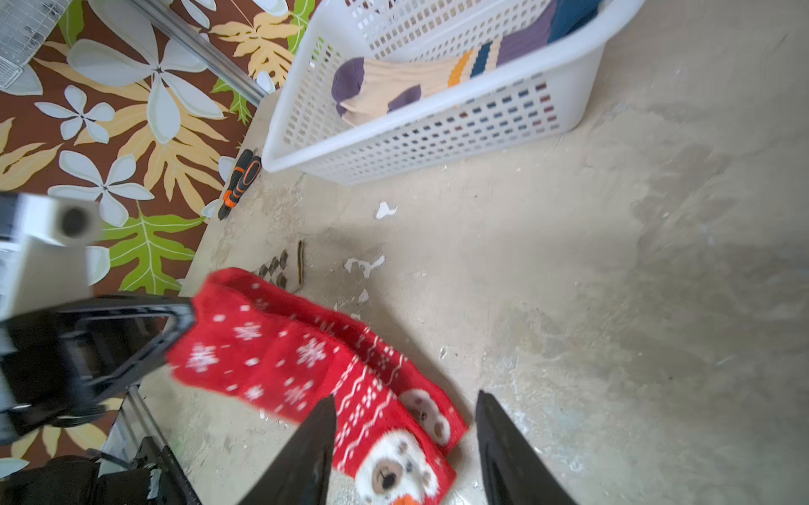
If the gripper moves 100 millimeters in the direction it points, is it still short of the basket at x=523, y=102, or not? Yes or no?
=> yes
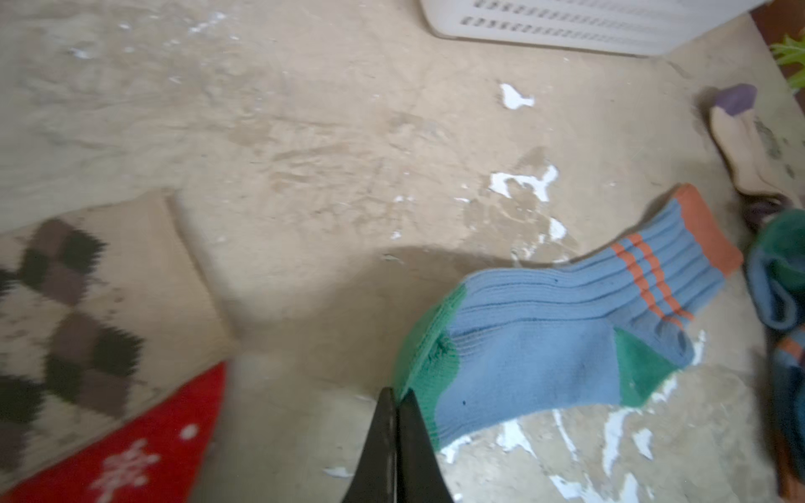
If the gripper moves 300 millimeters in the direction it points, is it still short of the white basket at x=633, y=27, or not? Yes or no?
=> no
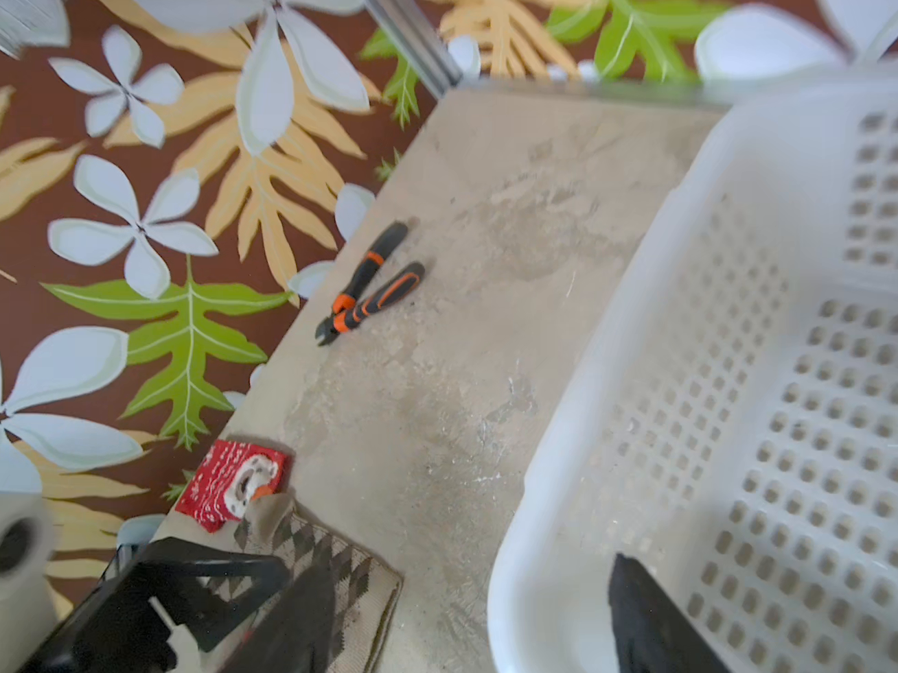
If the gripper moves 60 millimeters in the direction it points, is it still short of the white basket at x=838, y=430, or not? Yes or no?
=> yes
